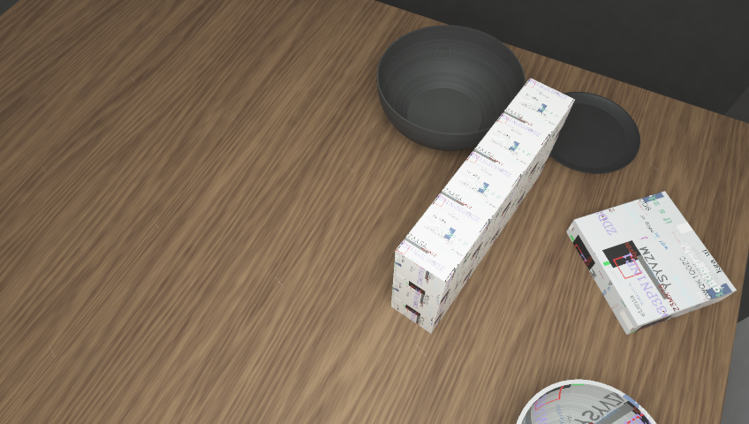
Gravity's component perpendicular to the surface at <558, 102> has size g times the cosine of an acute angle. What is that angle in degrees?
0

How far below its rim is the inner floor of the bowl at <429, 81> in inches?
3

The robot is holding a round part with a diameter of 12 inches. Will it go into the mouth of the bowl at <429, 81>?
no

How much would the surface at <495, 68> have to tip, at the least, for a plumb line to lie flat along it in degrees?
24

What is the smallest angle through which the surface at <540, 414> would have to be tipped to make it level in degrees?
64

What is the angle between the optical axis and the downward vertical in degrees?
30

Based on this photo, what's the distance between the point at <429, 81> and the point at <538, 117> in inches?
9

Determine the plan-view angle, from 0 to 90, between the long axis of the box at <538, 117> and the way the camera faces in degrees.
36

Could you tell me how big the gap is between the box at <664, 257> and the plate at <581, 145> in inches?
2

